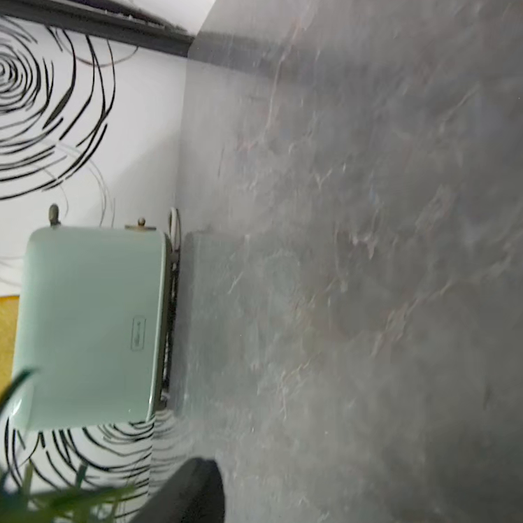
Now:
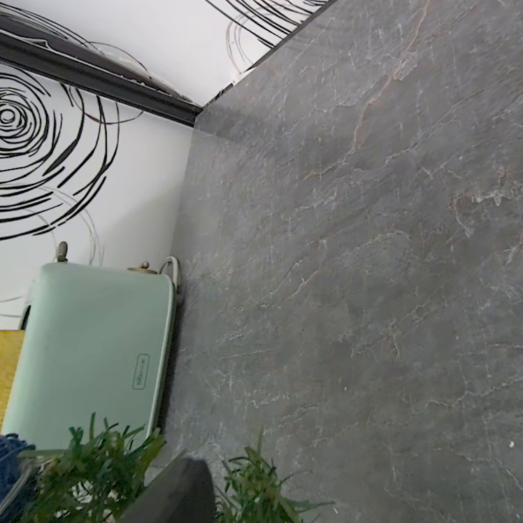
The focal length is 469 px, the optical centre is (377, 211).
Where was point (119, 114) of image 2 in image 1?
[112, 54]
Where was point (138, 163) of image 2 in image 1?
[139, 105]
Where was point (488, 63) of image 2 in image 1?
[377, 15]
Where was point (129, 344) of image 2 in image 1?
[123, 307]
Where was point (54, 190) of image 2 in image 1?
[56, 143]
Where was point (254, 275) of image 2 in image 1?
[211, 253]
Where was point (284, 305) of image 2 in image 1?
[224, 300]
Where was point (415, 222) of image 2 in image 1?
[305, 247]
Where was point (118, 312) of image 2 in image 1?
[108, 277]
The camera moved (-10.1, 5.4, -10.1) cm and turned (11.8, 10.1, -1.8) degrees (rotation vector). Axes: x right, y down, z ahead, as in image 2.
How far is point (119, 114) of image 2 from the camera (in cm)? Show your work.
Same point in image 1: (112, 54)
Lens distortion: small, but non-square pixels can throw off triangulation
Estimated depth ≈ 77.5 cm
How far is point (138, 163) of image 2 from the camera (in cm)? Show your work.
Same point in image 1: (139, 105)
Lens distortion: small, but non-square pixels can throw off triangulation
Estimated depth ≈ 78.5 cm
